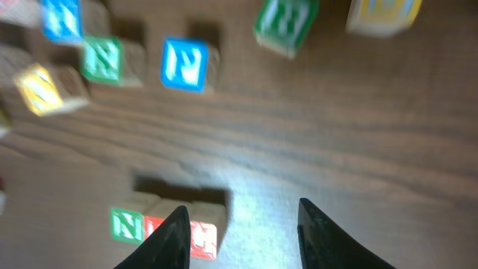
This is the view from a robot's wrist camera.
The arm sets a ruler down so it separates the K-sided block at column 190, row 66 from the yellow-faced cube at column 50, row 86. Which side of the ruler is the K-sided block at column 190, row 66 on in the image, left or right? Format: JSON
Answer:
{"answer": "right"}
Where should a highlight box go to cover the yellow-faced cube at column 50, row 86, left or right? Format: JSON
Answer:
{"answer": "left"}
